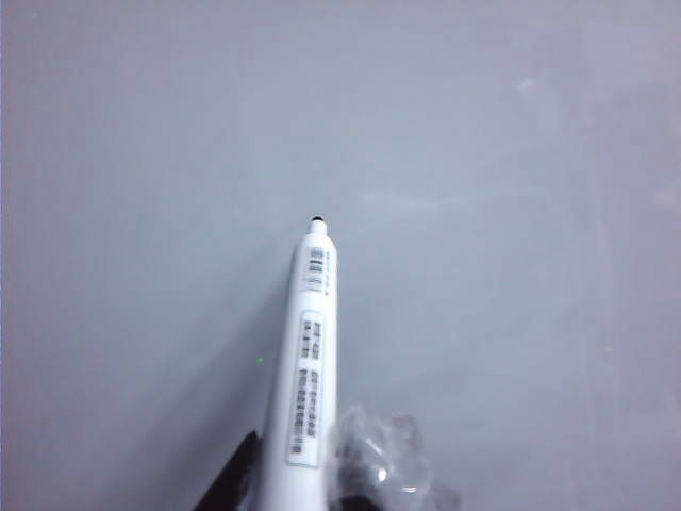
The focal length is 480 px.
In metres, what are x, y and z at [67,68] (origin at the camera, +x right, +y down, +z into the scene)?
(-0.113, -0.075, 0.196)

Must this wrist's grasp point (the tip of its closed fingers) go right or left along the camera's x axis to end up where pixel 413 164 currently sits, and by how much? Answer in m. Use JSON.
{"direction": "right", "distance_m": 0.034}

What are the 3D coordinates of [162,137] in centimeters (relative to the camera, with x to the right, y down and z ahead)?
(-7.5, -4.7, 19.7)

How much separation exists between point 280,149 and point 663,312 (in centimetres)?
15.7

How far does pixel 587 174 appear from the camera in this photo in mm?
171

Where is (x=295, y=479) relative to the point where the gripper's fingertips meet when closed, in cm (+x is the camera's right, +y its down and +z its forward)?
(0.0, 0.1, -1.4)

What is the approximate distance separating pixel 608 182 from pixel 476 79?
0.059 meters

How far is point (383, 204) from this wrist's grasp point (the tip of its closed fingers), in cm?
11.3

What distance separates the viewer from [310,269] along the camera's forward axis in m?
0.133

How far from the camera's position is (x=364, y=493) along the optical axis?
8.2cm

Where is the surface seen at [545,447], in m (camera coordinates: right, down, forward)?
(0.083, 0.081, 0.203)

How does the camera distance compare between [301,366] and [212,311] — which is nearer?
[301,366]

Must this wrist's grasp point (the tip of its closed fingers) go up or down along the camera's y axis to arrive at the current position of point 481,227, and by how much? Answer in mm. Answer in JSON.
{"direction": "up", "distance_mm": 47}

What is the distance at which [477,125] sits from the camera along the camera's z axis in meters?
0.175

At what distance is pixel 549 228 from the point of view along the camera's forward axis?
0.589 ft

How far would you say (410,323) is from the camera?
0.202 m

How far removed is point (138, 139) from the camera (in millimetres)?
199

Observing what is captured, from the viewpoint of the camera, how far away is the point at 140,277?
214 millimetres

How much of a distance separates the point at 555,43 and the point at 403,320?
0.381 ft

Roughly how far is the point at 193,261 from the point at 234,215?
3.0 cm

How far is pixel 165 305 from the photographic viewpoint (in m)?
0.217

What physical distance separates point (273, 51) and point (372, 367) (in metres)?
0.133

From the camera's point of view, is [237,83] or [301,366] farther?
[237,83]

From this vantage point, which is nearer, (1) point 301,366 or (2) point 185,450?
(1) point 301,366

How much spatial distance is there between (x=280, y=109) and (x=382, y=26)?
0.048 meters
